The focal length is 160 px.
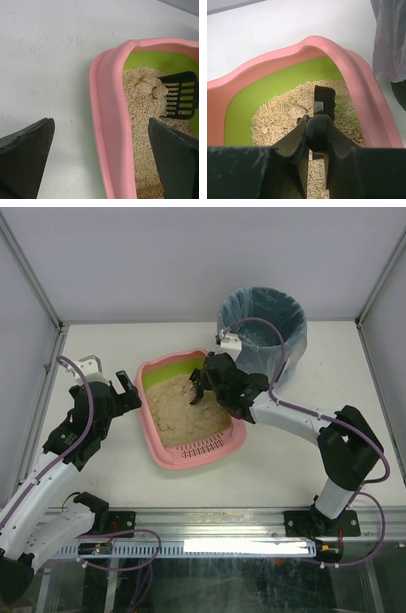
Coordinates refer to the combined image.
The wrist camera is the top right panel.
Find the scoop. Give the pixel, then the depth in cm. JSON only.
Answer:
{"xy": [324, 102], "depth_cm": 20.0}

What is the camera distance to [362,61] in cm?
21.8

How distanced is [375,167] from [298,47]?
179mm

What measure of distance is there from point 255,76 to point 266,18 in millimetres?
269

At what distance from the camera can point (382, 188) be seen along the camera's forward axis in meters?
0.028

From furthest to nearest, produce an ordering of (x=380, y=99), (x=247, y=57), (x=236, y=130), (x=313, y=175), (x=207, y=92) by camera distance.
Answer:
1. (x=247, y=57)
2. (x=236, y=130)
3. (x=313, y=175)
4. (x=207, y=92)
5. (x=380, y=99)

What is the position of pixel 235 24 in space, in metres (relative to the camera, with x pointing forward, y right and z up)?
(0.503, -0.215, 0.227)

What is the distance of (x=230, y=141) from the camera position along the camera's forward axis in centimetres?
29.6

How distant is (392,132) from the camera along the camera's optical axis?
0.590 ft

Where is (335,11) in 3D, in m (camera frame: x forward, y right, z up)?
(0.362, 0.066, 0.199)

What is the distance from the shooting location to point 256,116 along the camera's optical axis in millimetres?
348

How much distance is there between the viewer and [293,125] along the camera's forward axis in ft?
0.980

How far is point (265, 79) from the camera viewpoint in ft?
0.958

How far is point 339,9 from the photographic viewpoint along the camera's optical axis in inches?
14.08

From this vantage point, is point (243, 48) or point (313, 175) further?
point (243, 48)

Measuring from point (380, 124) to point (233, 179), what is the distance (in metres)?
0.168

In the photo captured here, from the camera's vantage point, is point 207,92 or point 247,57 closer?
point 207,92

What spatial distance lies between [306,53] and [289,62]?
4.3 cm
